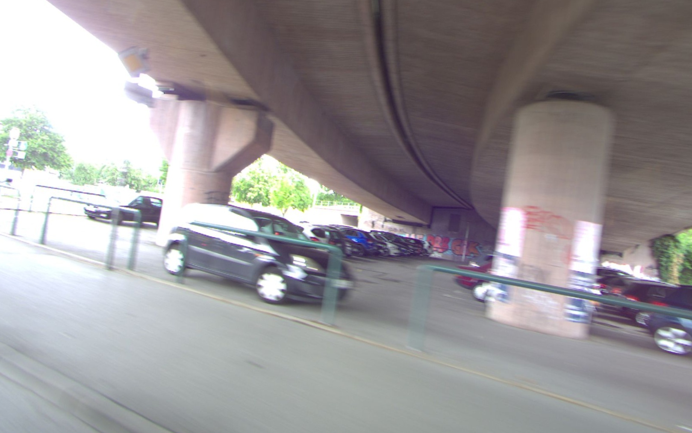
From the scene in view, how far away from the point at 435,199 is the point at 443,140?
20.3 metres

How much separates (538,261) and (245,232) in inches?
229

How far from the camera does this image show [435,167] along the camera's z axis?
28705 millimetres

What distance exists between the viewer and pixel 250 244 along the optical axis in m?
7.10

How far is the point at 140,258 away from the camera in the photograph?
9770mm

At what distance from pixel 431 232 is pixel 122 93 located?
41.3 m

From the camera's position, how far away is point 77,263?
7660 mm

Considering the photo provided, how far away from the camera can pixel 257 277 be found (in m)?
6.91

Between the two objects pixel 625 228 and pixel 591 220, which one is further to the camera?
pixel 625 228

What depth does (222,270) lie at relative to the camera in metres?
7.41

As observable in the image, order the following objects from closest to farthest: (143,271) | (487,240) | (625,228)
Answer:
1. (143,271)
2. (625,228)
3. (487,240)

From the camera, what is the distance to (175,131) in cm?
1373

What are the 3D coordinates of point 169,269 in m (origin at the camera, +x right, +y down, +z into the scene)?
(-3.31, 0.97, 8.16)

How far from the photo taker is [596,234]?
8.51m

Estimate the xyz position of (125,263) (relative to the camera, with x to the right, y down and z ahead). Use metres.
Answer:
(-4.31, 0.90, 8.56)

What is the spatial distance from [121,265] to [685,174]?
1541cm

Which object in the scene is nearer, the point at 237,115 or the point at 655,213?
the point at 237,115

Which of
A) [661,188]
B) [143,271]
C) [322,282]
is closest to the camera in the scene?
[322,282]

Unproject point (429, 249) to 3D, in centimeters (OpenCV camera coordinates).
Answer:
(789, 297, 3937)

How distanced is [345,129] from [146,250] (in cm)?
1297

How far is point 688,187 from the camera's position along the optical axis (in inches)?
529

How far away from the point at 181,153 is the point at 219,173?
48.4 inches

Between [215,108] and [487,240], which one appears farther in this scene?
[487,240]
